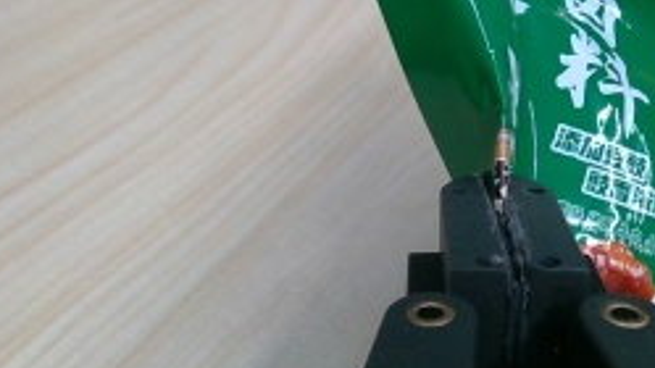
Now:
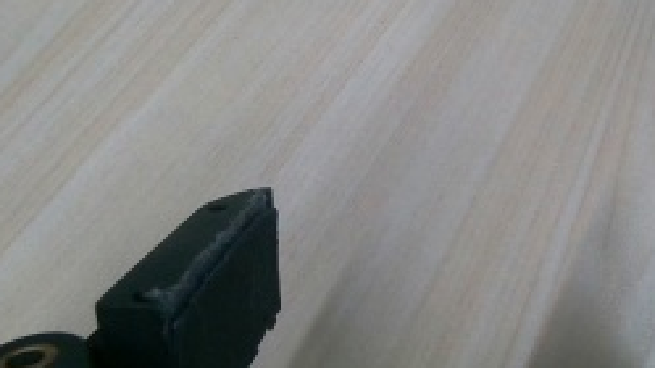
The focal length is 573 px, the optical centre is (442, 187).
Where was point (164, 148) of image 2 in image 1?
out of view
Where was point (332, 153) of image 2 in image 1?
out of view
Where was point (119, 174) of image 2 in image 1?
out of view
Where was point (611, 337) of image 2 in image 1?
out of view
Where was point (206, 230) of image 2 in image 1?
on the gripper
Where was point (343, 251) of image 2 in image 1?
out of view
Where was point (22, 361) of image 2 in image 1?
on the gripper
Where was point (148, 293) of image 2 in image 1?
on the gripper
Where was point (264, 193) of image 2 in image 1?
on the gripper
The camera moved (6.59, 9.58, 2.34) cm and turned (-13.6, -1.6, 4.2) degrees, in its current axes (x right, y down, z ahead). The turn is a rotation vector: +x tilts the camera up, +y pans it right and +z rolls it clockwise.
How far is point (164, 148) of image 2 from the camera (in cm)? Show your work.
Match in image 1: out of view, so can't triangulate
Depth by eye ≈ 13.4 cm
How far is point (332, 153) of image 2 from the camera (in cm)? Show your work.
Match in image 1: out of view, so can't triangulate
Depth by eye ≈ 13.6 cm
